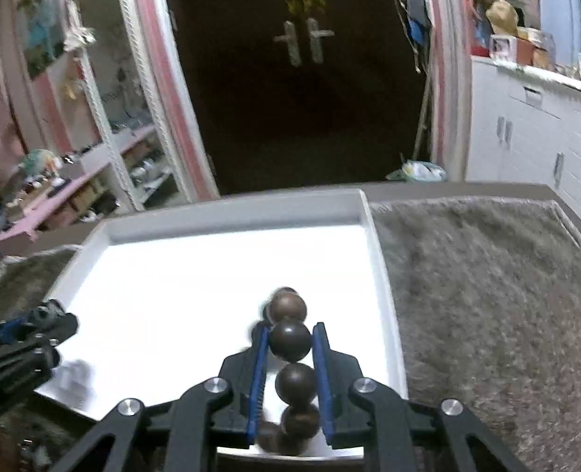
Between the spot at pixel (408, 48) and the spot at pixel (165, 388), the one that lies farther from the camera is the spot at pixel (408, 48).
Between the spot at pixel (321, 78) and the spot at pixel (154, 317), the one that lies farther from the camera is the spot at pixel (321, 78).
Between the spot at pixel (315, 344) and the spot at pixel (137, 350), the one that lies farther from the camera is the spot at pixel (137, 350).
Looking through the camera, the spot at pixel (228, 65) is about fifty-six inches away.
